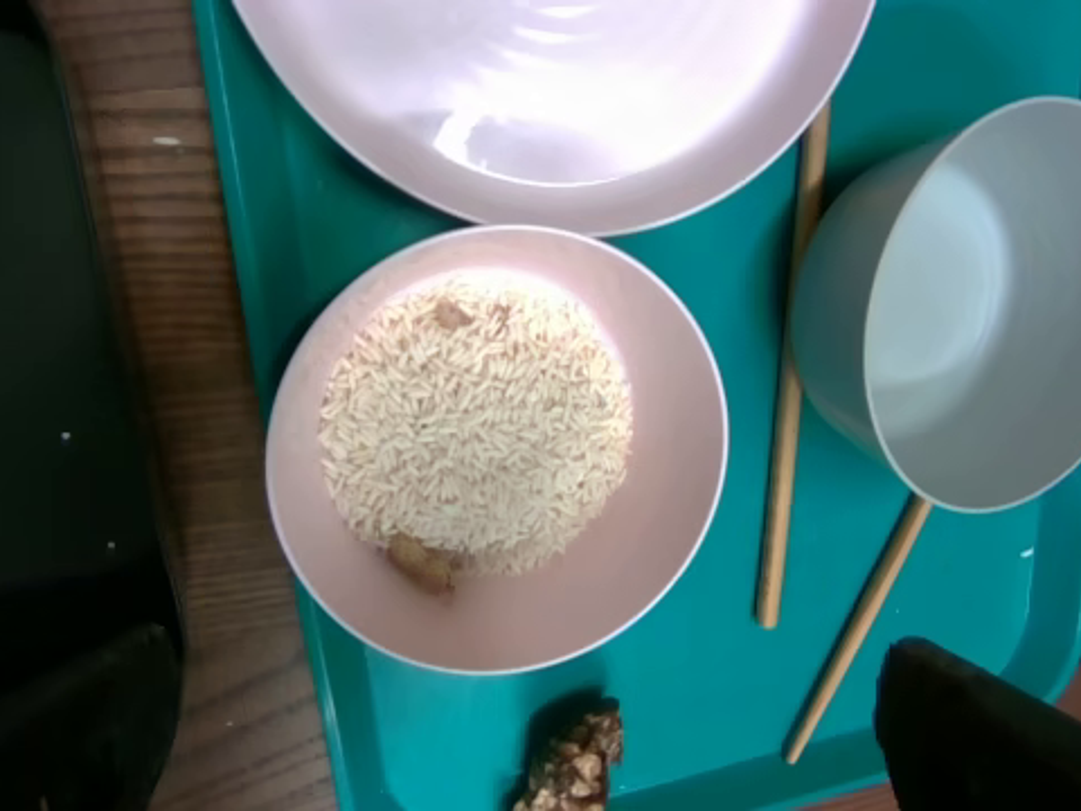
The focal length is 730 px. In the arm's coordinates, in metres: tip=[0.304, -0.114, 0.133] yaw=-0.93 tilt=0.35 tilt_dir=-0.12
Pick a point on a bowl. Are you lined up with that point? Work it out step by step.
Bowl: at (525, 620)
Spot straight below the gripper: (425, 440)
Offset right in the image ≈ 0.026 m
Offset up in the image ≈ -0.052 m
Image right, in the arm's axes = (cos(yaw), sin(yaw)) = (cos(-0.93), sin(-0.93)) = (0.598, -0.802)
Image up, in the arm's axes = (-sin(yaw), cos(yaw)) = (0.802, 0.598)
Move = offset right × image right + offset up × image up = 0.026 × (0.598, -0.802) + (-0.052) × (0.802, 0.598) = (-0.026, -0.052) m
New position = tip + move = (0.304, -0.114) + (-0.026, -0.052) = (0.278, -0.166) m
Distance to move = √((-0.026)² + (-0.052)²) = 0.058 m
Lined up (within 0.02 m)? 0.058 ≥ 0.02, so no
